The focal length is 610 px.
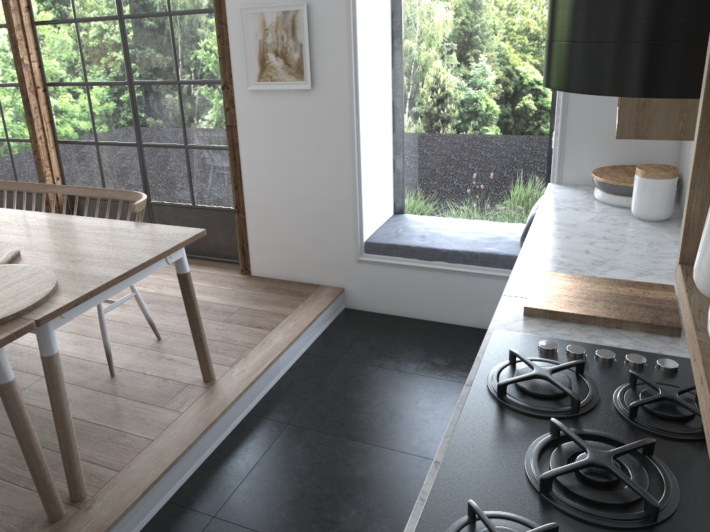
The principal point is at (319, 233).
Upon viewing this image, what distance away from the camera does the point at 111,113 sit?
441 cm

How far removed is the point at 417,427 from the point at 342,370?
0.59m

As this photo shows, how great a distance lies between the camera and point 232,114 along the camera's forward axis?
3813 millimetres

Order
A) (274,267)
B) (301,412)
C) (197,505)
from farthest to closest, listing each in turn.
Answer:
(274,267) > (301,412) > (197,505)

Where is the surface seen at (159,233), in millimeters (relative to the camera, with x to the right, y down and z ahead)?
(-707, 3, 2708)

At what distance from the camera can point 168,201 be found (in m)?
4.45

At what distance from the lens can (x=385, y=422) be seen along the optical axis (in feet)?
9.11

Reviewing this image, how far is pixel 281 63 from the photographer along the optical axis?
3545 millimetres

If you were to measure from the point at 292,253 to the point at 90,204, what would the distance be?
1.86 m

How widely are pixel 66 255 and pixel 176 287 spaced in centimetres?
156

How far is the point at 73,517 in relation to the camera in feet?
7.05

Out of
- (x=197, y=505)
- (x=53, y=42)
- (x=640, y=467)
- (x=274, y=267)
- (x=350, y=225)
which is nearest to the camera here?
(x=640, y=467)

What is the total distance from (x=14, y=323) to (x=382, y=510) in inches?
57.3

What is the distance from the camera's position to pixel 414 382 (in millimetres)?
3078

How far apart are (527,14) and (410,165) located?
114 cm

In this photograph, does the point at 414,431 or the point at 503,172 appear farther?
the point at 503,172

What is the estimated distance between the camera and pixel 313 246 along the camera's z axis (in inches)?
153

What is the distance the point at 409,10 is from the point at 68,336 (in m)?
2.78

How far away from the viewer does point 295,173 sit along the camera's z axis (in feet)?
12.3

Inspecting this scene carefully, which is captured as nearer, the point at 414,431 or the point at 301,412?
the point at 414,431

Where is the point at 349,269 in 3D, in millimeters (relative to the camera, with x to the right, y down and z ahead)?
(188, 224, 3813)

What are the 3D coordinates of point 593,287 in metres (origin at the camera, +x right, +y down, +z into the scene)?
(0.84, 0.17, 1.87)

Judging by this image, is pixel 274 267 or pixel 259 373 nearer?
pixel 259 373
